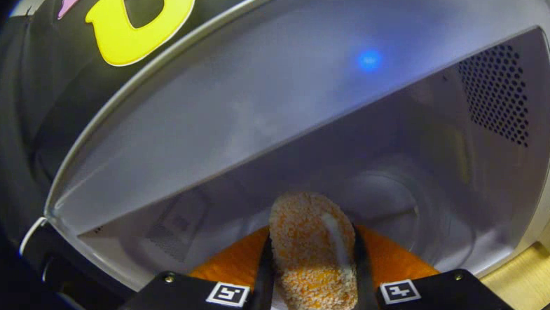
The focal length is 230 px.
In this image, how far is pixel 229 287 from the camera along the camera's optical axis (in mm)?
71

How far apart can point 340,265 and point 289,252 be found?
1.03 inches

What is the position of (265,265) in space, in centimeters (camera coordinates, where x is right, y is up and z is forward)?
(-0.6, -5.9, 9.5)

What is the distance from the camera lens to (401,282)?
61 millimetres

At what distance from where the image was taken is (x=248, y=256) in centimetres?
10.3

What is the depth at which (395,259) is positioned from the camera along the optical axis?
0.281 ft

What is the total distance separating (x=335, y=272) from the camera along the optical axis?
93 mm

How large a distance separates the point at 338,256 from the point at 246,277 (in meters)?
0.046

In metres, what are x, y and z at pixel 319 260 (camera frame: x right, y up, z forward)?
(0.019, -0.060, 0.099)

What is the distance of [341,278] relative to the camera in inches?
3.59

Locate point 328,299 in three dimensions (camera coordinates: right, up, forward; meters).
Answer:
(0.022, -0.081, 0.087)

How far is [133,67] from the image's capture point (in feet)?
1.338

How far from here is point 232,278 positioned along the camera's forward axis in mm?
83

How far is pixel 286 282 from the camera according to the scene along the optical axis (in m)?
0.097

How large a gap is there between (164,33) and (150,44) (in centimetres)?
4.3
